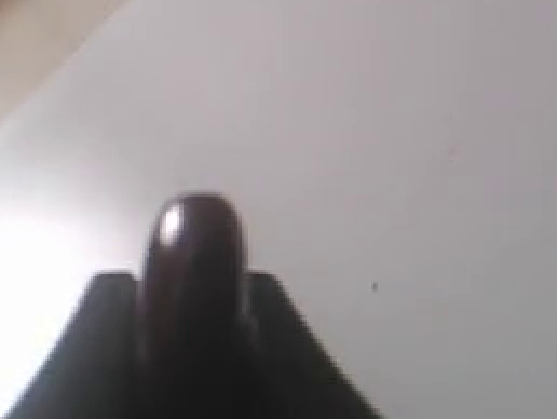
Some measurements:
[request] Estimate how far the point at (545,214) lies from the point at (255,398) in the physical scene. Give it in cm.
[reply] approx. 40.5 centimeters
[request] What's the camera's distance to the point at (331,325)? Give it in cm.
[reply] approx. 50.1 centimeters
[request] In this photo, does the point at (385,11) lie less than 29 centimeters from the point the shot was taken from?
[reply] no
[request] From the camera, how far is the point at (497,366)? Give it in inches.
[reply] approx. 17.0 inches
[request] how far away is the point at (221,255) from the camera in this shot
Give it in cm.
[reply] approx. 11.1 centimeters
